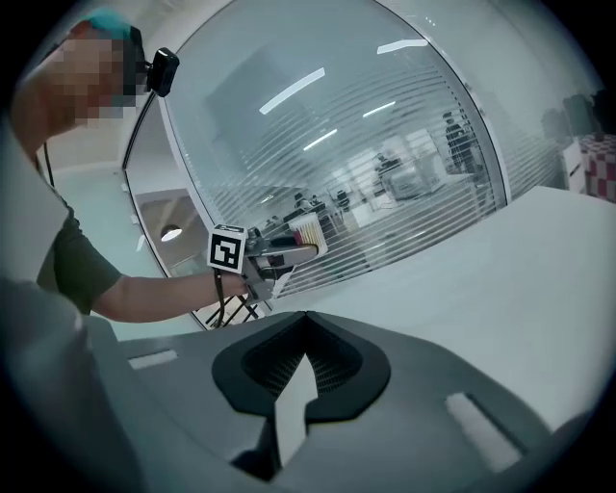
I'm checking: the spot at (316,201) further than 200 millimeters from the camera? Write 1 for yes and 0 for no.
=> 1
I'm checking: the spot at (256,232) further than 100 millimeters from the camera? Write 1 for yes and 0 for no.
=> 1
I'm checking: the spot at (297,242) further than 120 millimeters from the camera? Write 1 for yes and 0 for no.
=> 1
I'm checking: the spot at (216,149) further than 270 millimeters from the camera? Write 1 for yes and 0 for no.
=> 1
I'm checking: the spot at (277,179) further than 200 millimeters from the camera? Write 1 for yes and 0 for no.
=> 1
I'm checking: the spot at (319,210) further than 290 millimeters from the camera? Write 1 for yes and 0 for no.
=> 1
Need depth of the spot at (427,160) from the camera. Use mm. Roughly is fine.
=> 323 millimeters
